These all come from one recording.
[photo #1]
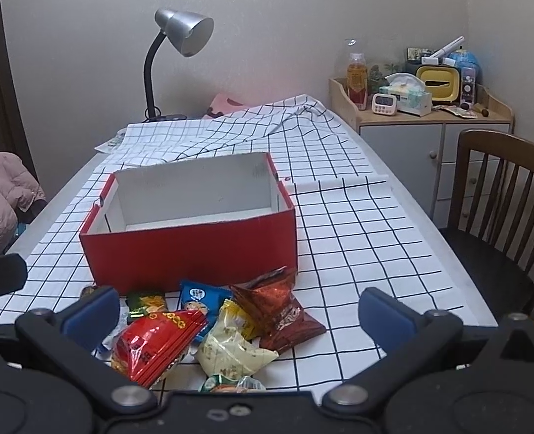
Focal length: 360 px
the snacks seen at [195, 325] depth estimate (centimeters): 36
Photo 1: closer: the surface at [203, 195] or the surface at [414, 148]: surface at [203, 195]
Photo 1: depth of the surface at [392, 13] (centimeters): 116
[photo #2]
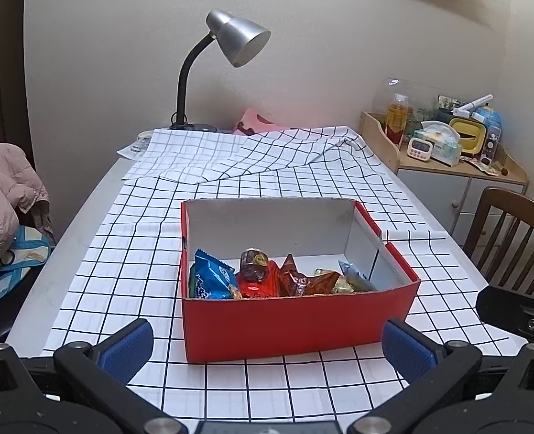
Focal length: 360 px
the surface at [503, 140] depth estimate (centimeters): 121
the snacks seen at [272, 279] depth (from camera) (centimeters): 45
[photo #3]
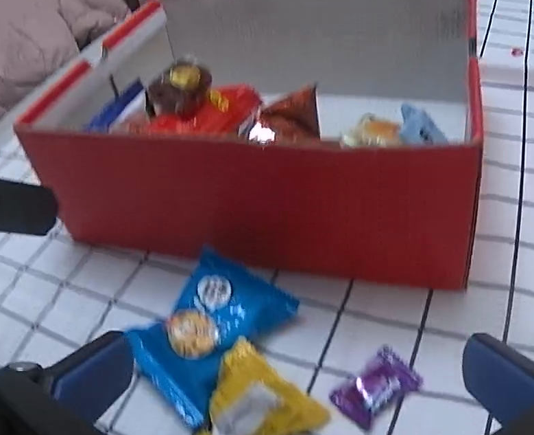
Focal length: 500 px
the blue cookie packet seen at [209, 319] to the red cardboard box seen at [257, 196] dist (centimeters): 7
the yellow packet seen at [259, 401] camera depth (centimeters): 22
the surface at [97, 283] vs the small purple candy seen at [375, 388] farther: surface at [97, 283]
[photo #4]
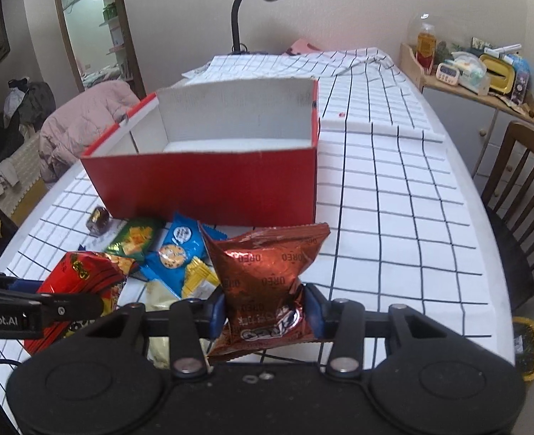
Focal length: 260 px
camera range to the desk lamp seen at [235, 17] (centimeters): 76
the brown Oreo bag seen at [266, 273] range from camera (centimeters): 12
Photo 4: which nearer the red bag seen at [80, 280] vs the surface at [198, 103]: red bag seen at [80, 280]
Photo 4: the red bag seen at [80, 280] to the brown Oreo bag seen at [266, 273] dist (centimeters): 13
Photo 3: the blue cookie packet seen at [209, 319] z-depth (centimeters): 26
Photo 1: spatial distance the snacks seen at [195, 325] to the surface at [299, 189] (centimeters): 41
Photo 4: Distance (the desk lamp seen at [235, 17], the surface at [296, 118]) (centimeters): 68
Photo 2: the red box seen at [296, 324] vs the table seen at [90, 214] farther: table
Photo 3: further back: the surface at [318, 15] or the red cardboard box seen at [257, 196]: surface at [318, 15]
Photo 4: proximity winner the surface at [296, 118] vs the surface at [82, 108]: surface at [296, 118]
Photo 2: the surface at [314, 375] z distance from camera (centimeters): 39
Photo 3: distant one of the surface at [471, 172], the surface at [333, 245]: surface at [333, 245]
